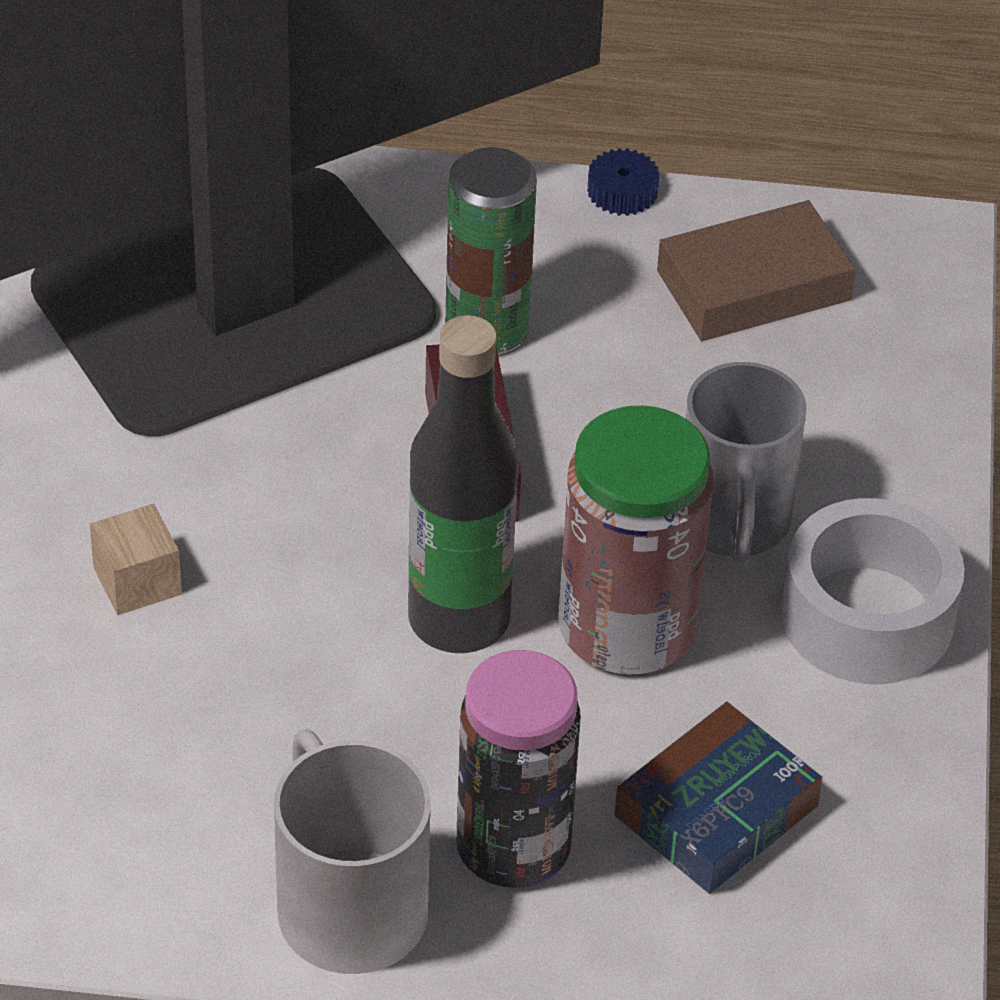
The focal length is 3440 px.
The camera is separated from the monitor @ [228, 154] by 2.04 m.
The distance from the camera to the spot at [421, 141] exceeds that to the mug @ [749, 453] by 1.43 m.
Comparing how far the spot at [995, 640] and the jar @ [635, 539] are from the camera, the farther is the spot at [995, 640].
Looking at the spot at [805, 550] and the spot at [536, 156], what sits nearer the lens is the spot at [805, 550].
The camera sees the can @ [491, 241] at a depth of 2.07 m.
